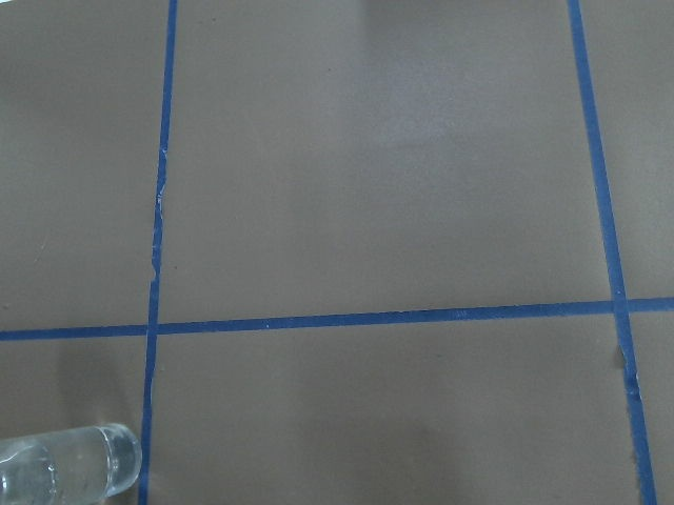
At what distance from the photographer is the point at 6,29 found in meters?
0.573

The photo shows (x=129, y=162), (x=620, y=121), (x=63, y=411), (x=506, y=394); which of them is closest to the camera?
(x=506, y=394)

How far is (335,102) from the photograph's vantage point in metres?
0.465

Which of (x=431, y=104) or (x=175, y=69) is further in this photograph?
(x=175, y=69)

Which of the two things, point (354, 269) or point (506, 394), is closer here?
point (506, 394)

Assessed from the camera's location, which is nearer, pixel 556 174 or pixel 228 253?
pixel 556 174

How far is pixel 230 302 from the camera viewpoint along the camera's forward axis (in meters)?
0.445

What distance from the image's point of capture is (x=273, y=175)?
0.463m

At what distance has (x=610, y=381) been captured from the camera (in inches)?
14.56

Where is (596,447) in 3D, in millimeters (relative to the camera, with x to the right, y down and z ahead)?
(193, 147, 363)

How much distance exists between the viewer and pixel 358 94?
1.516ft

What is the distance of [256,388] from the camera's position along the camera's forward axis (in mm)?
423

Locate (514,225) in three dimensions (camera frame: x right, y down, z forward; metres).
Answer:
(0.147, -0.021, 0.408)

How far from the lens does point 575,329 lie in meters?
0.382

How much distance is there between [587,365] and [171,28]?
1.698ft

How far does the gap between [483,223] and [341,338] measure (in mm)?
156

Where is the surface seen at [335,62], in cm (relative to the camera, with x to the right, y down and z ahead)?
(-0.3, -18.4, 47.4)

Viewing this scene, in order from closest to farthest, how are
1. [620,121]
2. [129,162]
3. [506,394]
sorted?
[506,394] → [620,121] → [129,162]

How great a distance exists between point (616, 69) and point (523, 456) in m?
0.331

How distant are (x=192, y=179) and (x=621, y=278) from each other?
39.1 cm

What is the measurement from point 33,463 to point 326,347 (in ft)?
0.739

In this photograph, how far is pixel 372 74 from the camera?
463 millimetres

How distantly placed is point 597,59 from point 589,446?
1.054 ft
